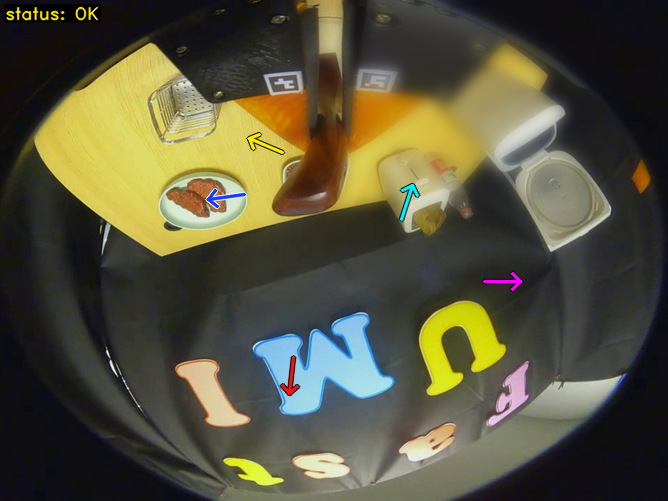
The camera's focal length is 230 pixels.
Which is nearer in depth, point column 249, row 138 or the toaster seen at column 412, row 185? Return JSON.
{"estimate": "point column 249, row 138"}
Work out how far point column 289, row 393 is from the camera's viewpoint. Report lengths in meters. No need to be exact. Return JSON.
{"estimate_m": 0.50}
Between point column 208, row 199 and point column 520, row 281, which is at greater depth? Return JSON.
{"estimate": "point column 520, row 281"}
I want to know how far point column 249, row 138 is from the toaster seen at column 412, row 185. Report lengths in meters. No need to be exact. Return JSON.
{"estimate_m": 0.36}
